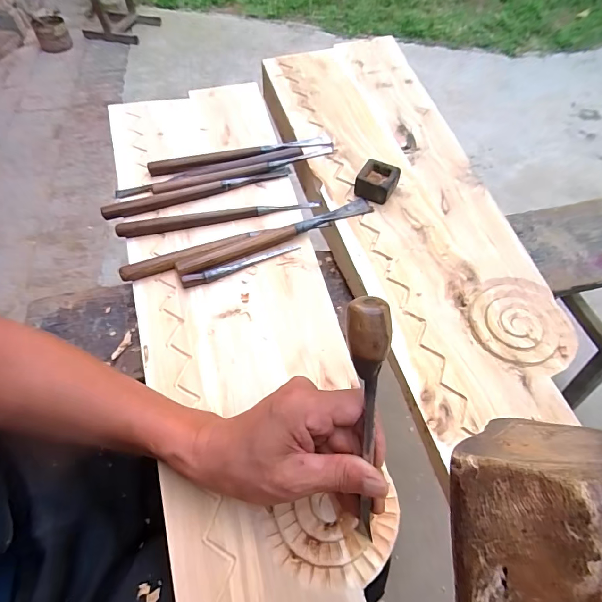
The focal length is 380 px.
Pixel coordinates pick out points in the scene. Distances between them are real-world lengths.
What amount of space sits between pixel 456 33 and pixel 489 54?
258 mm

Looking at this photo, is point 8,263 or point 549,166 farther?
point 549,166

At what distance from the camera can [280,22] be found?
86.82 inches

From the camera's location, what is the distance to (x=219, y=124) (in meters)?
0.610

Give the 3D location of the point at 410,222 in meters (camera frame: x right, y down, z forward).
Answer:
(0.138, -0.099, 0.478)

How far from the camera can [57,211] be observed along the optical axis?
1.375 meters

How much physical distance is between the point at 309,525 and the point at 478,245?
1.170 ft

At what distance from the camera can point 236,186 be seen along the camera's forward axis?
0.521 m

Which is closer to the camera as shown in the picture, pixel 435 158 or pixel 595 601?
pixel 595 601

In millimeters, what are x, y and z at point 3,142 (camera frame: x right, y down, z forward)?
(-1240, -660, 1576)

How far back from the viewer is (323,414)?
252 mm

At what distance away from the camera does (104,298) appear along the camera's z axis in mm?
502

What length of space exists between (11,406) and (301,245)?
1.058 feet

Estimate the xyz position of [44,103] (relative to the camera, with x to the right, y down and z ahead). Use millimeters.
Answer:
(-1172, -904, 1728)

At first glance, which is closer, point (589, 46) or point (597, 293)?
point (597, 293)

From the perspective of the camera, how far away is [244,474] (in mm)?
255

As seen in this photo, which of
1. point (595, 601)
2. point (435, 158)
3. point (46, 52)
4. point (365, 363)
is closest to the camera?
point (595, 601)

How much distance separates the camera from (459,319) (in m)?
0.404

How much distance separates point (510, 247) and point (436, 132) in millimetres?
235

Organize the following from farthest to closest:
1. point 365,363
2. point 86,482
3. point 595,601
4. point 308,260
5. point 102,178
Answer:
1. point 102,178
2. point 308,260
3. point 86,482
4. point 365,363
5. point 595,601

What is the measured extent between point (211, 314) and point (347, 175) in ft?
0.913

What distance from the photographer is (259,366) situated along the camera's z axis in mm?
378

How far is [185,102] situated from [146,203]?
10.25 inches
